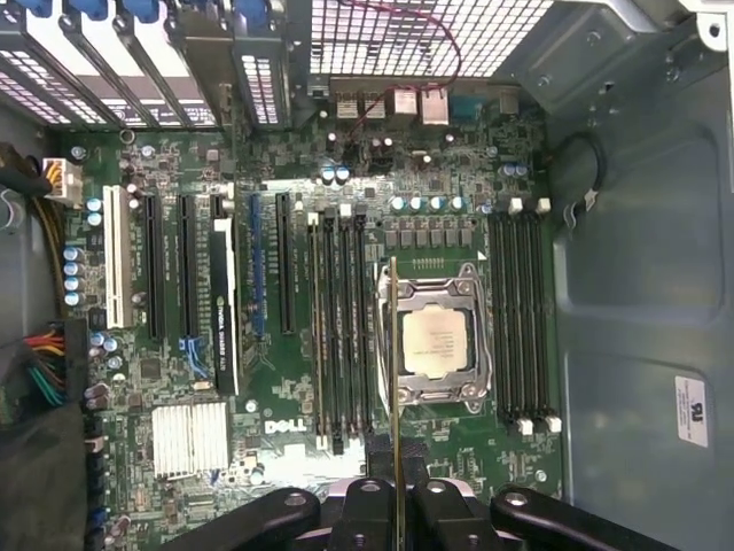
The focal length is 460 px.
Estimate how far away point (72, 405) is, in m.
0.25
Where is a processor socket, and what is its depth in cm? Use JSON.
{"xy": [444, 362], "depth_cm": 30.1}
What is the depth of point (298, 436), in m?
0.29
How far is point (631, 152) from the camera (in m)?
0.24
